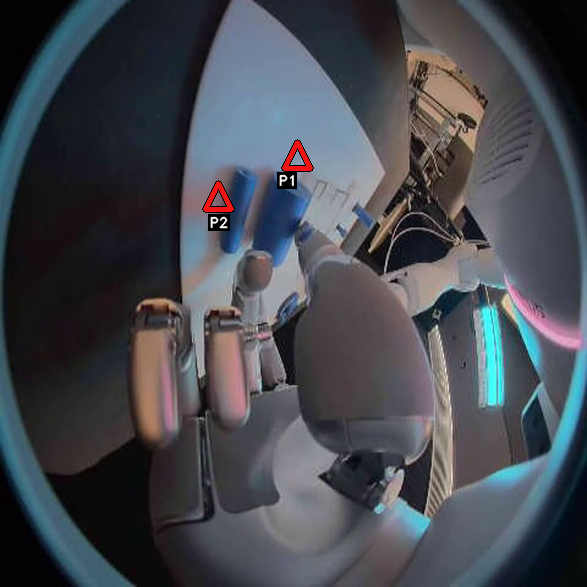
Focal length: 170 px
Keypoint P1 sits 119 mm from the camera.
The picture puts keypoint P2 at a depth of 95 mm.
